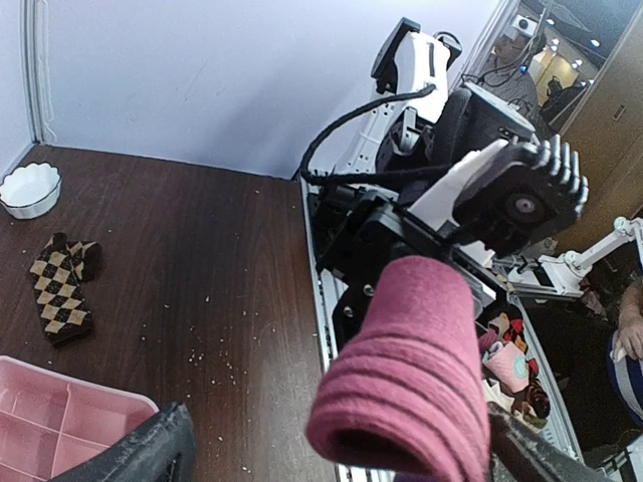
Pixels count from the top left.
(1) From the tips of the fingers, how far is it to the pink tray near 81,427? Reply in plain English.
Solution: From the end effector fingertips to the pink tray near 81,427 it is 16.7 in.
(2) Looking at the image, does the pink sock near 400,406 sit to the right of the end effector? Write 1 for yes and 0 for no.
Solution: 1
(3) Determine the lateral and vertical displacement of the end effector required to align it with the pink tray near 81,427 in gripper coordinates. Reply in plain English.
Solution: To center the pink tray near 81,427 on the tool axis, the gripper moves 12.6 in to the left and 9.7 in down.
